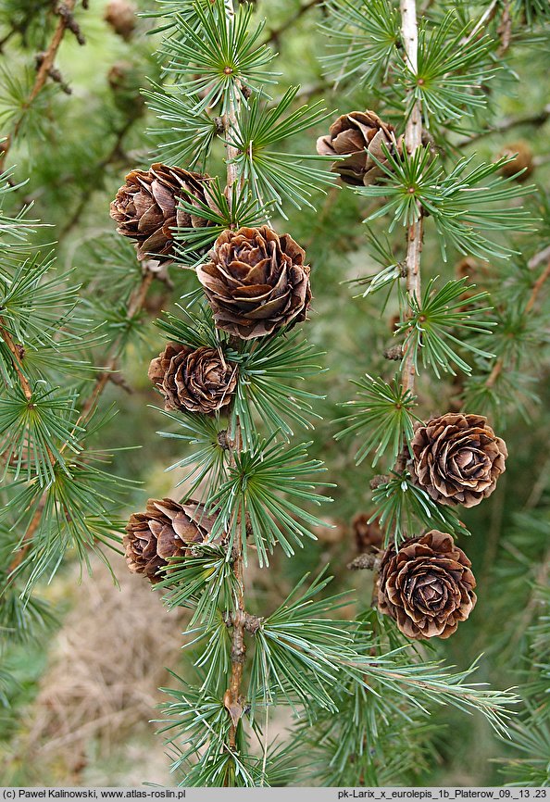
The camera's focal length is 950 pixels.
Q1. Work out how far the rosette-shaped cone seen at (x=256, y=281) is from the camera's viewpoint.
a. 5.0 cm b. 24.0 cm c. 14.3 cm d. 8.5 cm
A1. b

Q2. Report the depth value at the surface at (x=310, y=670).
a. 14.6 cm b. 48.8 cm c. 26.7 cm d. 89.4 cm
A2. c

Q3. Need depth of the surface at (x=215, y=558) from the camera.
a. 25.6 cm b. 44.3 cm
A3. a

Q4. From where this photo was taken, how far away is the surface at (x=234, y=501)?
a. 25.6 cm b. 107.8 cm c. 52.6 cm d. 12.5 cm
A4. a

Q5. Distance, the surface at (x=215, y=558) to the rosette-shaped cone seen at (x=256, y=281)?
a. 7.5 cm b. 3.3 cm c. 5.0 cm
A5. a

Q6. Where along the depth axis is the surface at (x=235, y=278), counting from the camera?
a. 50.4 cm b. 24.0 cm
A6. b

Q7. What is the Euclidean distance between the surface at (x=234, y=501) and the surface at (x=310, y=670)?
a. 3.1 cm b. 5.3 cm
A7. b

